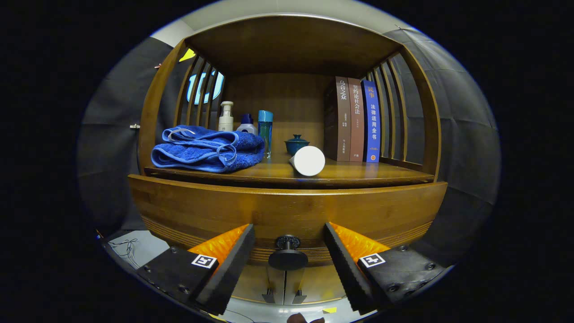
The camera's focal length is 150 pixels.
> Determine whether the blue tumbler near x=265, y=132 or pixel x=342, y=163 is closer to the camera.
pixel x=342, y=163
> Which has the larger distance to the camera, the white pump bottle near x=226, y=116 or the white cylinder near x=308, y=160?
white pump bottle
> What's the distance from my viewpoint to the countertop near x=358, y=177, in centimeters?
17.5
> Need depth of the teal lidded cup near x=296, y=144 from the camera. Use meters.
0.384
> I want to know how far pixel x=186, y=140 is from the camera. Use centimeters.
19.1
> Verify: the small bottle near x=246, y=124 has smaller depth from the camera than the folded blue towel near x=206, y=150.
No.
